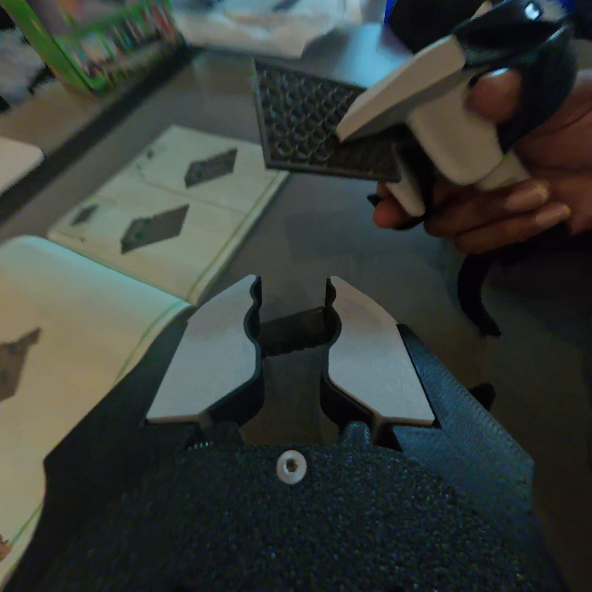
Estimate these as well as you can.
distance camera to the dark studded plate at (307, 118) ... 101 mm
dist the open instruction booklet at (173, 205) to the small dark brick at (293, 331) ... 205 mm
more remote of the open instruction booklet at (173, 205) and the table at (352, 249) ... the open instruction booklet
farther from camera (the spot at pixel (449, 60) vs the spot at pixel (553, 151)) ... the spot at pixel (553, 151)
distance to the spot at pixel (141, 224) minus distance to the spot at pixel (518, 454) ... 103 mm
